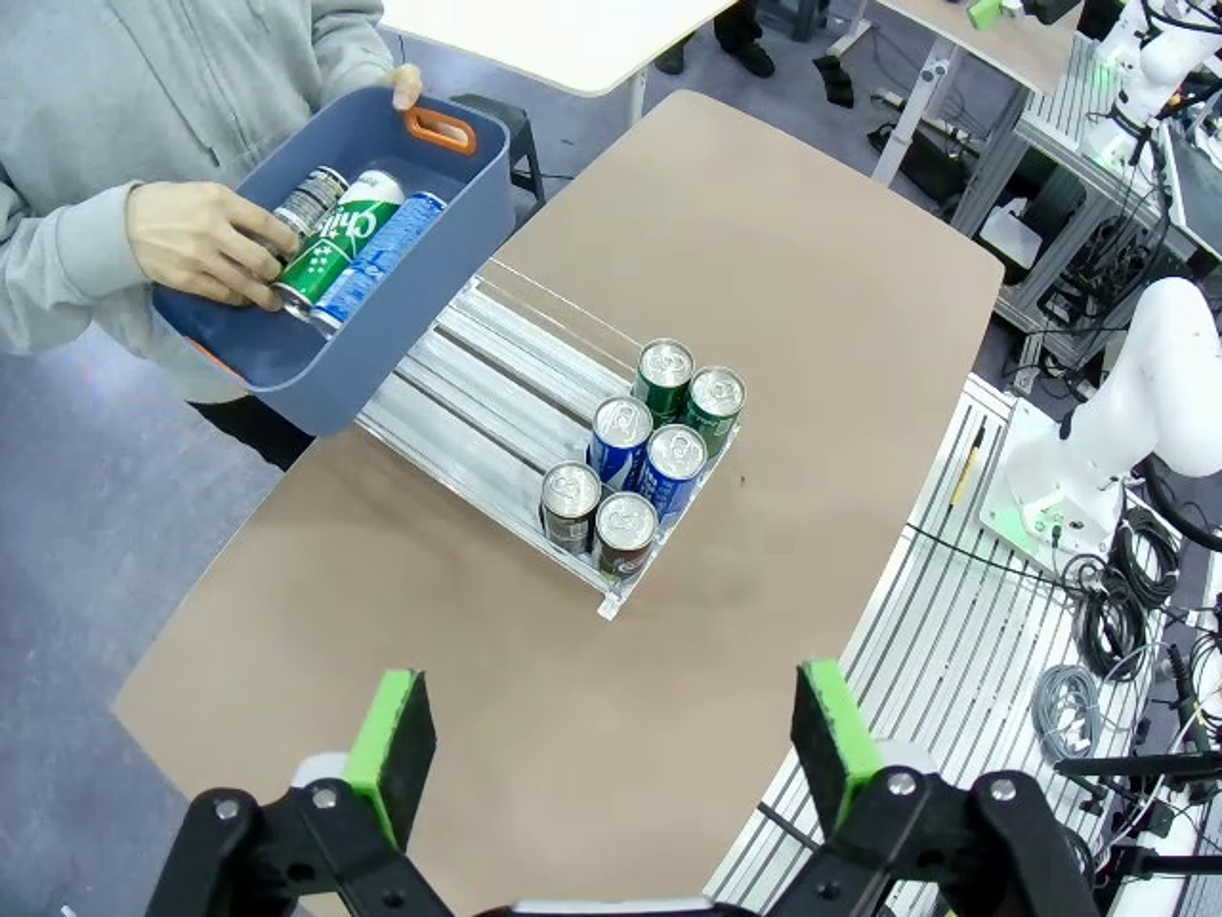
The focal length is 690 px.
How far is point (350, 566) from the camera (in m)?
0.66
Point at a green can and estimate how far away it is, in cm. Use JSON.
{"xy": [371, 201], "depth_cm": 51.7}
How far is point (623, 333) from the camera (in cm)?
79.8
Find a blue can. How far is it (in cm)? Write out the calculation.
Position in the image: (676, 453)
Edge pixels: (646, 462), (696, 485)
Apparent size = sqrt((696 - 646)**2 + (485 - 462)**2) = 55 px
Physical size ~ 4.7 cm
Distance = focal length * physical size / apparent size = 690 * 4.7 / 55 = 59.0 cm
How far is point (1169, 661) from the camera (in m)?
0.81
